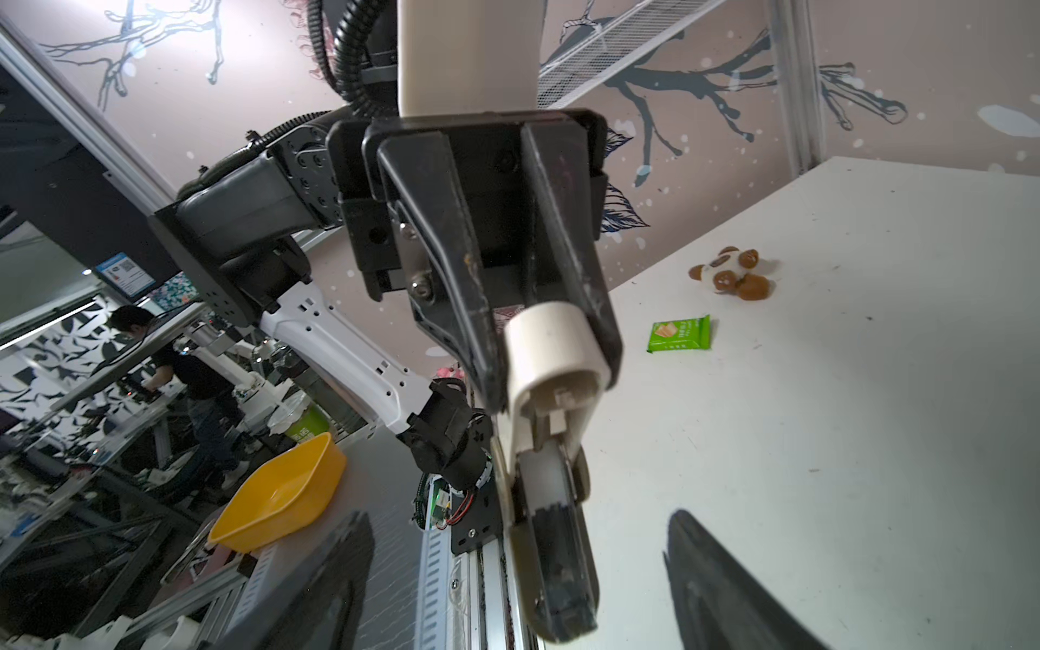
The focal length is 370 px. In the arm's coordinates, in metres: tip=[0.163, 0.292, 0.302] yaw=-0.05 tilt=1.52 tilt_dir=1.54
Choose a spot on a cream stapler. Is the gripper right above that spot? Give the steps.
Cream stapler: at (551, 355)
Going straight down, the gripper lands at: (567, 591)
Offset right in the picture ≈ 0.029 m, after correcting for the viewing angle (in raw pixels, the point is left of the landing spot)
Offset up in the picture ≈ 0.002 m
Picture right, in the arm's axes = (cos(yaw), sin(yaw)) = (cos(-0.05), sin(-0.05)) = (0.999, -0.050)
Picture up, in the arm's axes = (-sin(yaw), cos(yaw)) = (0.050, 0.999)
Move = offset right × picture right + offset up × picture up = 0.029 × (0.999, -0.050) + 0.002 × (0.050, 0.999) = (0.029, 0.001) m
New position = tip + move = (0.163, 0.292) + (0.029, 0.001) = (0.192, 0.293) m
Distance to move = √(0.029² + 0.001²) = 0.029 m
Lined up (within 0.02 m)? 0.029 ≥ 0.02, so no
